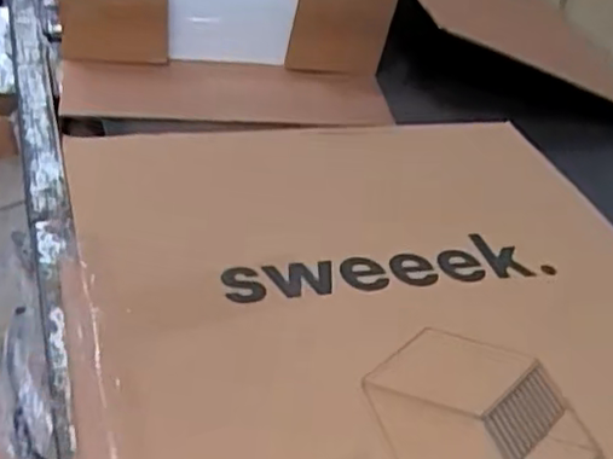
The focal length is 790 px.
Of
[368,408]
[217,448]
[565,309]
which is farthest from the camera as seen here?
[565,309]

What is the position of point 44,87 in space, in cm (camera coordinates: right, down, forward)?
(-37.3, -20.2, 108.0)

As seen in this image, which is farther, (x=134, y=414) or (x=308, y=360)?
(x=308, y=360)

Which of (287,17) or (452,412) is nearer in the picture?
(452,412)

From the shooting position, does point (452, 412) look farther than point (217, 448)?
Yes

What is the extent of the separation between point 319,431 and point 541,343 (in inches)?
7.65

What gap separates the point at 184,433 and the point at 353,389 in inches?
4.74

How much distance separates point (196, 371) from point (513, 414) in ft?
0.69

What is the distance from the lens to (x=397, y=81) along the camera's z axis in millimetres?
1232

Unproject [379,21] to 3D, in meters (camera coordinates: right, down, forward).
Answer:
(0.102, -0.302, 1.137)

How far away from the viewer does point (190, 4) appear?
3.659ft

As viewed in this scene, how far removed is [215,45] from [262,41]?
0.233 ft

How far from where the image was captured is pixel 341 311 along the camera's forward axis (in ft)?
1.94

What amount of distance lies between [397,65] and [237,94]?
0.818ft

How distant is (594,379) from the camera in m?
0.58

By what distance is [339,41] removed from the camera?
1166 mm

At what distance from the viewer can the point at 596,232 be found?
2.419ft

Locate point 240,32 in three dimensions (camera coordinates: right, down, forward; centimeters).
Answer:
(-10.1, -29.4, 115.2)

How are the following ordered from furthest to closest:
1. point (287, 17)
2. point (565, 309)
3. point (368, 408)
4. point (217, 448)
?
point (287, 17) → point (565, 309) → point (368, 408) → point (217, 448)

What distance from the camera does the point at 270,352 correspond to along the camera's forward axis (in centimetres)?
54.2

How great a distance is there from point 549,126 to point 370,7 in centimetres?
32.9

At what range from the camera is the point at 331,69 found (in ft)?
3.92

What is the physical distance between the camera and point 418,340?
22.70 inches
